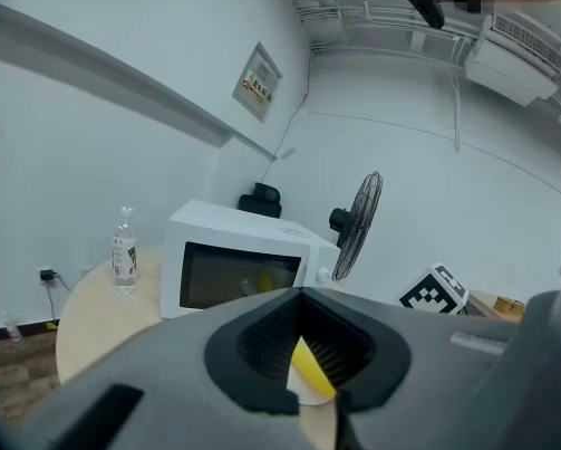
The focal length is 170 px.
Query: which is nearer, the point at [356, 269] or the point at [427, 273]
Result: the point at [427, 273]
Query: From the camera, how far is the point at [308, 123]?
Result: roughly 1.66 m
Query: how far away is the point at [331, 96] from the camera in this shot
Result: roughly 1.52 m
